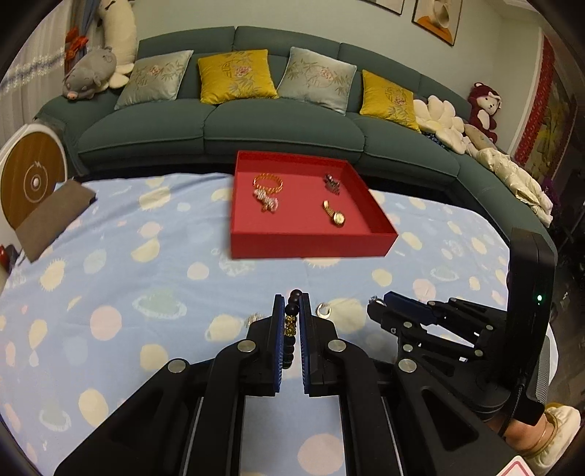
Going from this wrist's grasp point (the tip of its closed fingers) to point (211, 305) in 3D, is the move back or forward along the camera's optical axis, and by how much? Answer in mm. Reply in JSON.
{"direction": "forward", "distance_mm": 111}

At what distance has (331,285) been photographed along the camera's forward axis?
0.951 ft

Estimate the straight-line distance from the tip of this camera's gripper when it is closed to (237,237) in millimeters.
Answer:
155

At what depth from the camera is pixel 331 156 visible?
93.0 cm

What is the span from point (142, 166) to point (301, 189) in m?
0.96

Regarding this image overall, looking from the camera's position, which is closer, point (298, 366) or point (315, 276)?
point (298, 366)

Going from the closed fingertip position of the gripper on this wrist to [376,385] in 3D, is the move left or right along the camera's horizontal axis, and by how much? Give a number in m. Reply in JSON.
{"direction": "right", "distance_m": 0.025}

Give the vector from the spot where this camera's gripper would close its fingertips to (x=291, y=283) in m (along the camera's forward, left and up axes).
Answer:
(0.151, 0.002, -0.012)

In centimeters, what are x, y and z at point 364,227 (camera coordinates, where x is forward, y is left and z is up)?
(38.7, -12.5, 3.2)

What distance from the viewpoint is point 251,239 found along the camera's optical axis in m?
0.27

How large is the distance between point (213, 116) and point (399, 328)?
96.9cm

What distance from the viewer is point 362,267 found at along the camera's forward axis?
0.32 meters

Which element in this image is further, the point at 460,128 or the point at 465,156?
the point at 460,128

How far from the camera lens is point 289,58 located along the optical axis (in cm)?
104.9

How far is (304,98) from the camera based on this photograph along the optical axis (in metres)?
1.07

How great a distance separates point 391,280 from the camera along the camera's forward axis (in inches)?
12.28

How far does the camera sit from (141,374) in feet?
0.54

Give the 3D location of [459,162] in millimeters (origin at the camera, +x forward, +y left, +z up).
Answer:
(1064, -1031, 520)

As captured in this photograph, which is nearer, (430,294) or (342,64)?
(430,294)

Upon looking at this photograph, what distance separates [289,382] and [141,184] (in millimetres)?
423

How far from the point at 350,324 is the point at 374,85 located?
1.45 metres

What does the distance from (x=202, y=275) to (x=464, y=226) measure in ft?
2.03

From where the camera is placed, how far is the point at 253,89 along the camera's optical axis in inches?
37.91

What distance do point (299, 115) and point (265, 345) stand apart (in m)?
1.02

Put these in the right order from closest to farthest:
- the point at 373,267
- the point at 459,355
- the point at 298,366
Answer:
the point at 459,355, the point at 298,366, the point at 373,267

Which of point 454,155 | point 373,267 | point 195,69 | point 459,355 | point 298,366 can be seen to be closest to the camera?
point 459,355

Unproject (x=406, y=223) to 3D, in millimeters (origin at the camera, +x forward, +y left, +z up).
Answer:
(423, -230, 46)
